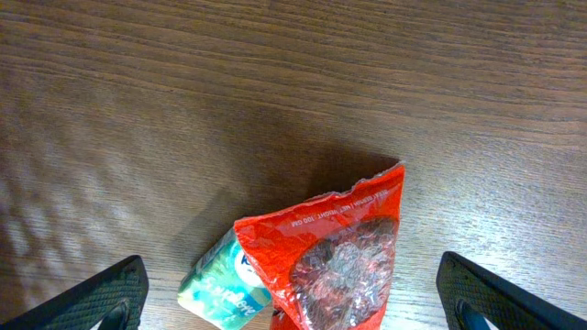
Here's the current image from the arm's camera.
Prompt: Question for the scene: gripper goes 10 centimetres ahead in its facing direction — is the packet at 223,293 still beyond it?
Options: No | Yes
Response: No

Prompt: How far am I from the red snack bag at 318,246, measured at the fingertips?
Options: 6.6 centimetres | 4.1 centimetres
Response: 6.6 centimetres

Prompt: Hey, is the hand aimed at the packet at 223,293 to within about 5 centimetres?
Options: No | Yes
Response: No

